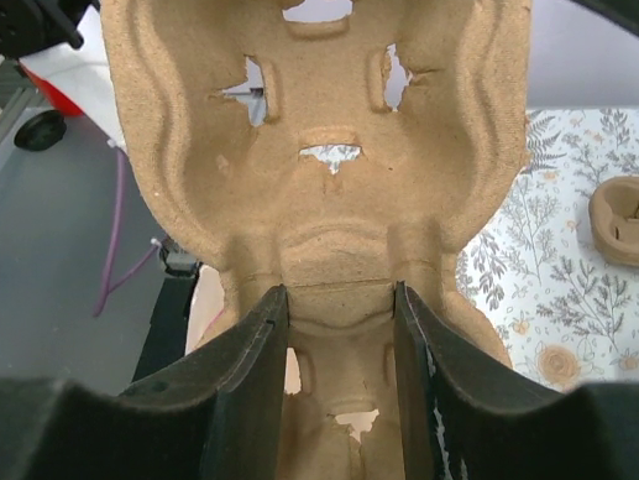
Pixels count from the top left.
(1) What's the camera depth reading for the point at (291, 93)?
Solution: 15.9 centimeters
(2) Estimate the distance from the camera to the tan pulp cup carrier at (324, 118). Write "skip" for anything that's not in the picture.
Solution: 16.1 centimeters
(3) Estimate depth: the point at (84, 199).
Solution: 75.6 centimeters
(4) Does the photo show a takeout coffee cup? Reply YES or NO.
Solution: NO
